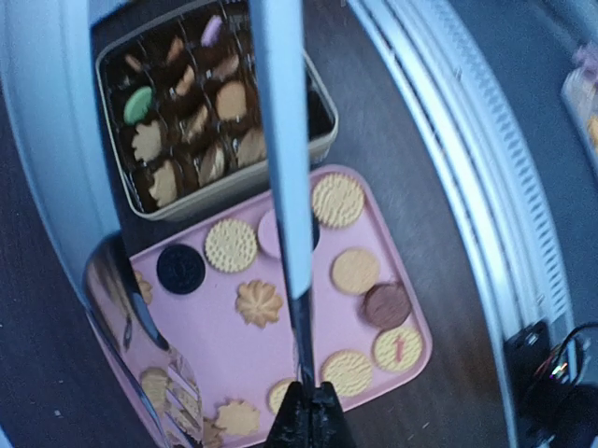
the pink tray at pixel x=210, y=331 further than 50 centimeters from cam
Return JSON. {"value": false}
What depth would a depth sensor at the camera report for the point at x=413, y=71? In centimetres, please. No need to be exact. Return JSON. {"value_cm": 30}
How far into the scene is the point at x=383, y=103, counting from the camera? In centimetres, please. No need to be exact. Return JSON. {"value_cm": 29}
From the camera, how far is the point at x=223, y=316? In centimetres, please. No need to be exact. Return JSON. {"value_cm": 28}
